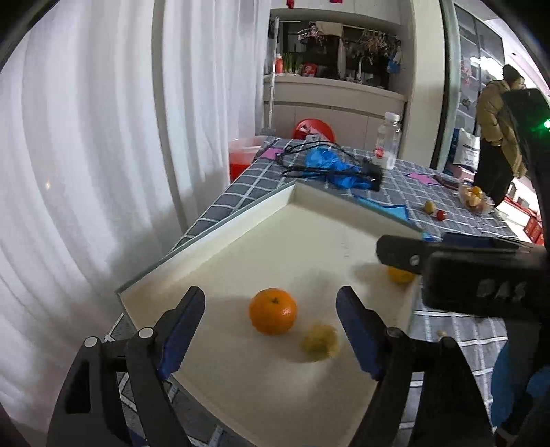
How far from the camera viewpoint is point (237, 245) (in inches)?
9.47

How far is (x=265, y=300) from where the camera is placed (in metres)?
0.147

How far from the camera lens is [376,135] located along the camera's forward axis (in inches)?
56.70

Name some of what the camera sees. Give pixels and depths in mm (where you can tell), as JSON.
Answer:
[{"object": "mandarin", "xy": [272, 311], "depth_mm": 141}, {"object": "cream tray", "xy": [213, 241], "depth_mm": 216}, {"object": "small yellow fruit", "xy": [320, 342], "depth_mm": 135}, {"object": "person", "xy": [498, 131]}]

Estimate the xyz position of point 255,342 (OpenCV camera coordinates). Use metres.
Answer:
(-0.018, 0.085, 0.153)

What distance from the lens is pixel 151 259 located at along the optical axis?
1.990ft

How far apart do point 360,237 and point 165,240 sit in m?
0.645

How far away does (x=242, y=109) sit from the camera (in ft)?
4.117

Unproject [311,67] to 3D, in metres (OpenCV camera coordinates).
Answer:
(0.310, -1.581, 1.472)

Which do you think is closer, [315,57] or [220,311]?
[220,311]

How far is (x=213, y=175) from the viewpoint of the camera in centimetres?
90.4

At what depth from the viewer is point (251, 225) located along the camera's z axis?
0.265 meters

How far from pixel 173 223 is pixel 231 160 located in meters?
0.591

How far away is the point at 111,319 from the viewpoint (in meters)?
0.412

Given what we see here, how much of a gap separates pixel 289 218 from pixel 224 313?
0.165 metres

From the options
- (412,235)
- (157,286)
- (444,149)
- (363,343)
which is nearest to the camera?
(363,343)

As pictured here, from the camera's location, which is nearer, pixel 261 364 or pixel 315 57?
pixel 261 364

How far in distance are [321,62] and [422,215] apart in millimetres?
1962
